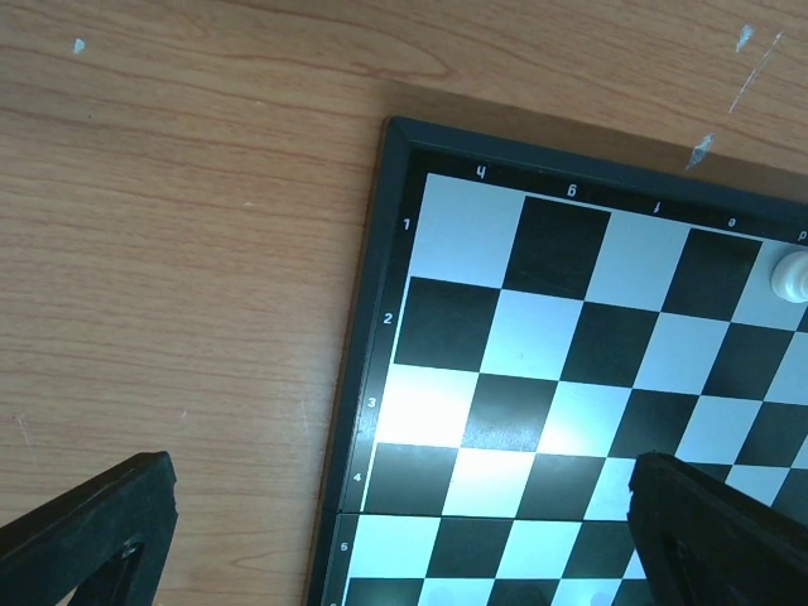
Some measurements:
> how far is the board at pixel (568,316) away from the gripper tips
I'd put it at 0.103 m.
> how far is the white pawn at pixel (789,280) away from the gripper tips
I'd put it at 0.169 m.
